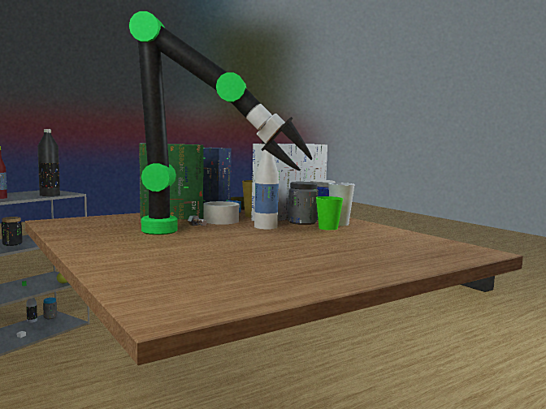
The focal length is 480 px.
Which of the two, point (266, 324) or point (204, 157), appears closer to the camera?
point (266, 324)

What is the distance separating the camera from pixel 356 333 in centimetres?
244.2

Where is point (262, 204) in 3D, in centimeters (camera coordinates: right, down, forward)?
(-2.6, -0.1, 121.4)

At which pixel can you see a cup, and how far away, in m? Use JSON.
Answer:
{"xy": [346, 197], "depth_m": 1.281}

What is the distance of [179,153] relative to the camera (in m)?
1.297

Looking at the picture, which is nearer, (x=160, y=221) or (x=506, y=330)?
(x=160, y=221)

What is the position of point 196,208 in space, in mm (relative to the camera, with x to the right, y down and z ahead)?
(-213, 10, 1335)

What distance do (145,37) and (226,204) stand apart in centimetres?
49.1

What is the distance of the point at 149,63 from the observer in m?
1.077

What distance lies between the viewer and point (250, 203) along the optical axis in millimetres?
1377

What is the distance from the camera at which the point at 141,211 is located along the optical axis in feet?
4.263

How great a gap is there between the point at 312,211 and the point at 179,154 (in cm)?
38.8

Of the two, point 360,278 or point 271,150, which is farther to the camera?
point 271,150

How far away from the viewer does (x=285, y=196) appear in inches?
53.28

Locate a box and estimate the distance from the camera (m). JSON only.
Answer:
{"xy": [217, 174], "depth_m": 1.432}

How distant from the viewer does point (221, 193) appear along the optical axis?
1454 mm

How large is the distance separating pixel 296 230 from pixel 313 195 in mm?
128

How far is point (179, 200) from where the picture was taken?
1.315 meters

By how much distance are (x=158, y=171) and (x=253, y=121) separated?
0.244 metres
